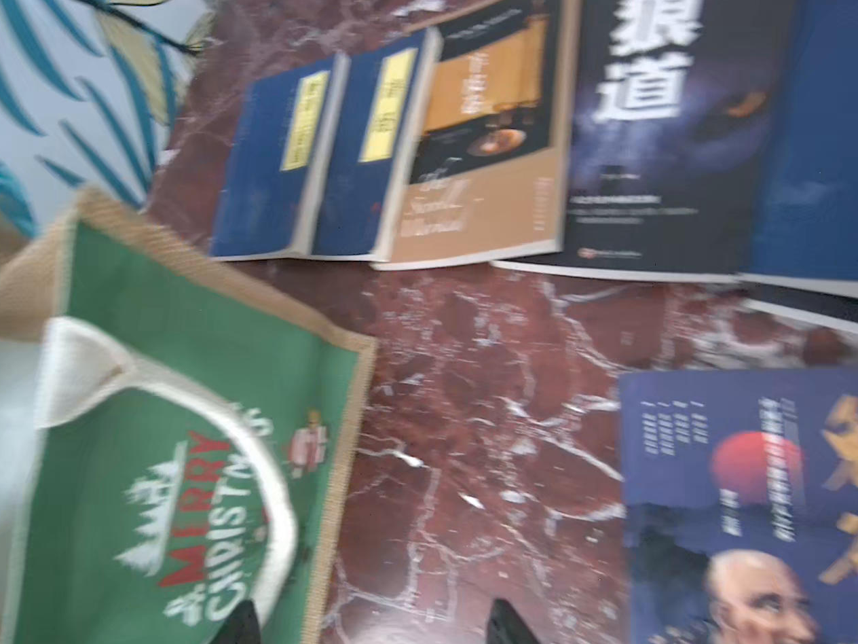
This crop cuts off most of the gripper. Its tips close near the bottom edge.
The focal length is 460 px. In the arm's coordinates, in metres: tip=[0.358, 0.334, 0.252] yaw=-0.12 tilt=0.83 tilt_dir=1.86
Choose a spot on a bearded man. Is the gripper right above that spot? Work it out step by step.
Bearded man: pixel (764, 622)
Where the gripper would land: (516, 543)
Offset right in the image: about 0.123 m
Offset up in the image: about -0.032 m
Image right, in the arm's axes = (cos(yaw), sin(yaw)) = (cos(-0.12), sin(-0.12)) = (0.993, -0.120)
Image up, in the arm's axes = (-sin(yaw), cos(yaw)) = (0.120, 0.993)
Move = offset right * image right + offset up * image up = 0.123 * (0.993, -0.120) + (-0.032) * (0.120, 0.993) = (0.118, -0.047) m
Target = tip + move = (0.358, 0.334) + (0.118, -0.047) = (0.476, 0.287) m
Length of the move = sqrt(0.118^2 + (-0.047)^2) = 0.127 m
Lined up (within 0.02 m)? 0.127 >= 0.02, so no
